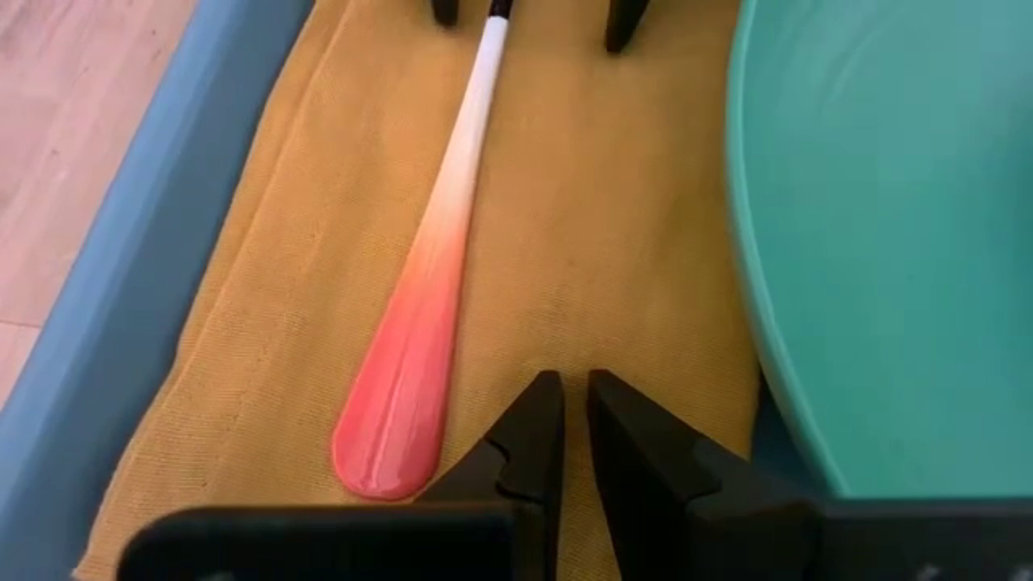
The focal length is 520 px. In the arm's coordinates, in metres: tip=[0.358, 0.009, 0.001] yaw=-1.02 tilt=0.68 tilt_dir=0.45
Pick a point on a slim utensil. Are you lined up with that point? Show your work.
Slim utensil: at (384, 449)
Where the gripper would land if lowered vertically: (569, 386)
Error right in the image: about -0.037 m
Error up in the image: about -0.014 m
Image right, in the arm's axes = (cos(yaw), sin(yaw)) = (cos(-1.02), sin(-1.02)) = (0.523, -0.852)
Image up, in the arm's axes = (-sin(yaw), cos(yaw)) = (0.852, 0.523)
Move = error right * image right + error up * image up = -0.037 * (0.523, -0.852) + (-0.014) * (0.852, 0.523) = (-0.031, 0.024) m
Goal = tip + move = (0.358, 0.009) + (-0.031, 0.024) = (0.327, 0.033) m
Distance to move = sqrt((-0.031)^2 + 0.024^2) = 0.039 m
Lined up (within 0.02 m)? 0.039 >= 0.02, so no
